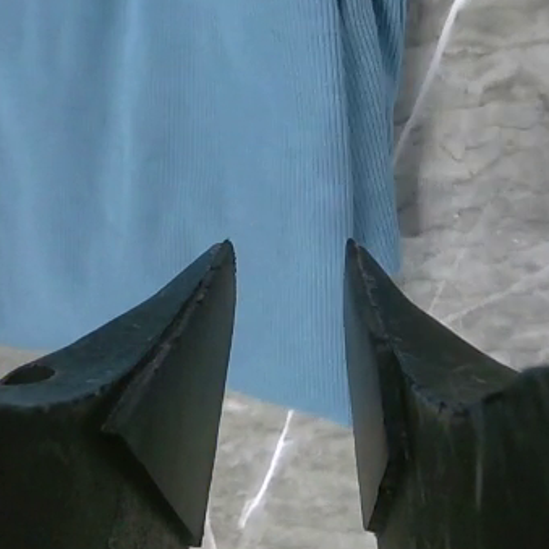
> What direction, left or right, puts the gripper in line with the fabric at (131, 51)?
Left, judging by the image.
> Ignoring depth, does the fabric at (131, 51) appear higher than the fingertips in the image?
Yes.
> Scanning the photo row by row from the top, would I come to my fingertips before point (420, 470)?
Yes.
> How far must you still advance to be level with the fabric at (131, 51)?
Around 0.094 m forward.
